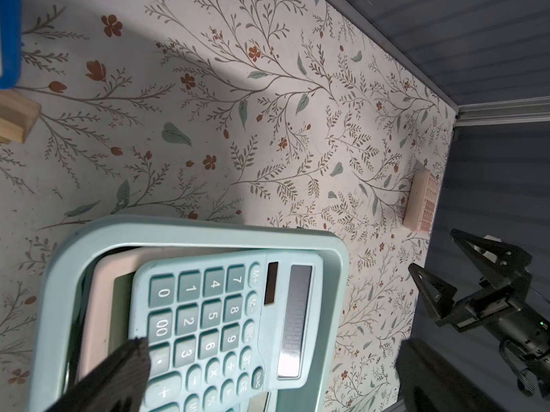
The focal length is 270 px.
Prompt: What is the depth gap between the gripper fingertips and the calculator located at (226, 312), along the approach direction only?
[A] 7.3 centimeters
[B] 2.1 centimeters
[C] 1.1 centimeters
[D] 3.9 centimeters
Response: A

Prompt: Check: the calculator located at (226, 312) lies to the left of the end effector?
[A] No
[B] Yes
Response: B

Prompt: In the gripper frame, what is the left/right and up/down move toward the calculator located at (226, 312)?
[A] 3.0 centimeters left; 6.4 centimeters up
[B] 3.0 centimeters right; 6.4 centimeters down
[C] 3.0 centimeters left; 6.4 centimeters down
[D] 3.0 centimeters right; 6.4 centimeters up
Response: C

